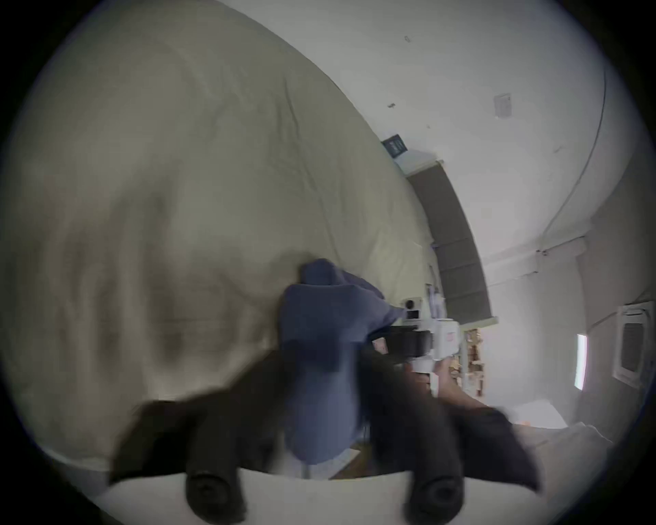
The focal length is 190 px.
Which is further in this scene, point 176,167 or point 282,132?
point 282,132

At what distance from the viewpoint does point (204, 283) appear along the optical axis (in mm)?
110

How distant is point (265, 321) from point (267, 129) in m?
0.216

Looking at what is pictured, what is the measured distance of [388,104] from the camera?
33.08 inches

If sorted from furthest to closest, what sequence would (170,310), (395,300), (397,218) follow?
1. (397,218)
2. (395,300)
3. (170,310)

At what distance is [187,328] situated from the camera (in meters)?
0.093

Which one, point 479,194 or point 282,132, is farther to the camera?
point 479,194

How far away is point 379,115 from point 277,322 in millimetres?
1262

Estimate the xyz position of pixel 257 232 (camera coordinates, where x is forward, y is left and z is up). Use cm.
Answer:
(15.4, 6.0, 2.6)

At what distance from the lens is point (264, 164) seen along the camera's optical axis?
17.7 cm

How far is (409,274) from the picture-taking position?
1.781 ft

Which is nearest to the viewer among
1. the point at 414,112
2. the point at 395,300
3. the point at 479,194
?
the point at 395,300

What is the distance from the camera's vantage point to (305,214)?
213 mm

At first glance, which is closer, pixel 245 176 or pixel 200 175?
pixel 200 175

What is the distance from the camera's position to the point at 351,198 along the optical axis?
0.331 metres

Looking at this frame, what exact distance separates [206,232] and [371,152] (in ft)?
2.140

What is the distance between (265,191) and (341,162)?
0.743ft

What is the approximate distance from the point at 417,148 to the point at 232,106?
4.605 feet

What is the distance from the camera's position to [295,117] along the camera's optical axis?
0.251m

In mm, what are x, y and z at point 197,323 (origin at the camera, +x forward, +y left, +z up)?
(99, 81, -37)

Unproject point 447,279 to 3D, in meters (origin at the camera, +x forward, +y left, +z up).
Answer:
(0.995, -0.693, -0.094)

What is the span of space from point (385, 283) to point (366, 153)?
1.339 feet

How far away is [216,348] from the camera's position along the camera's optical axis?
104 mm
